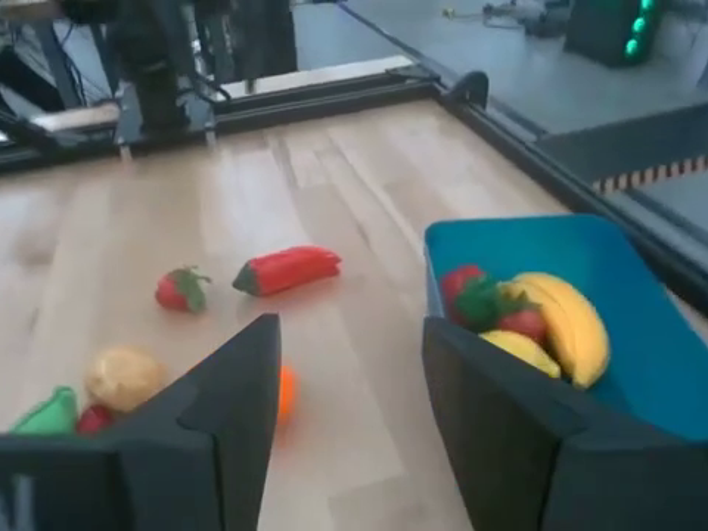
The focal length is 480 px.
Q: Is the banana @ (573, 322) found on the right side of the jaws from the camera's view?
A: yes
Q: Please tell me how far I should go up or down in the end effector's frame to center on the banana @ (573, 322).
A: down: 8.6 cm
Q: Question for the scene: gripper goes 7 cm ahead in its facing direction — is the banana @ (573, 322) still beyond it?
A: yes
